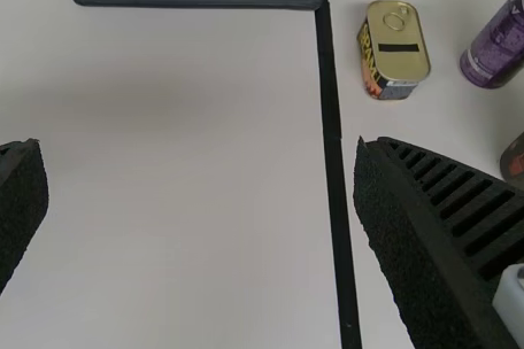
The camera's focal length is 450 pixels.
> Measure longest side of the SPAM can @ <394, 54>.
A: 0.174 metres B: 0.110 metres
B
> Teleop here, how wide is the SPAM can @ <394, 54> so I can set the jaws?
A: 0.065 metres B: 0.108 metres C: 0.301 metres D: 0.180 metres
A
